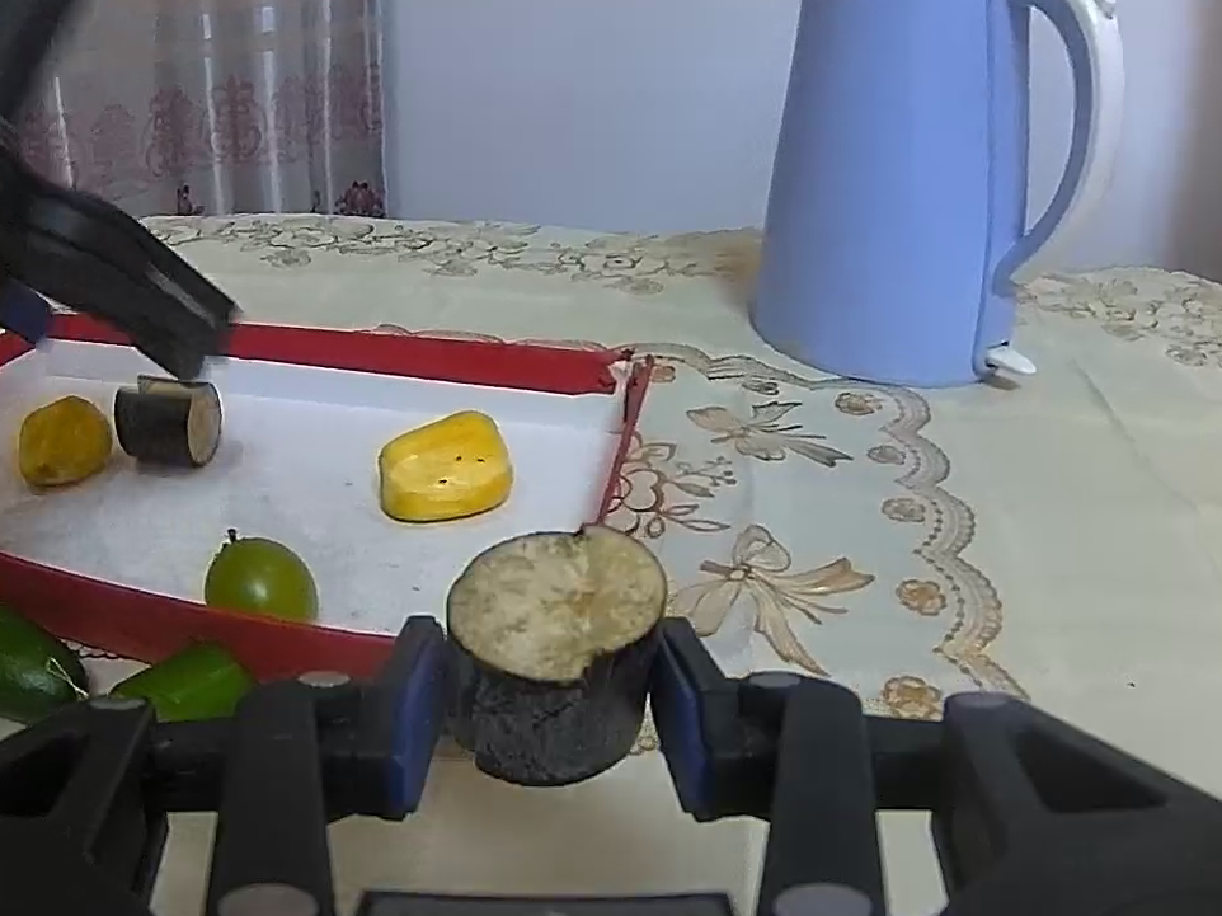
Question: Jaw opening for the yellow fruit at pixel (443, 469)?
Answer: about 4.8 centimetres

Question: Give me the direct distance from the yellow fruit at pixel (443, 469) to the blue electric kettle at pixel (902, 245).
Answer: about 26.2 centimetres

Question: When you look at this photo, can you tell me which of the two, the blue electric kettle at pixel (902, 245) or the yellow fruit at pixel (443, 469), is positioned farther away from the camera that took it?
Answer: the blue electric kettle

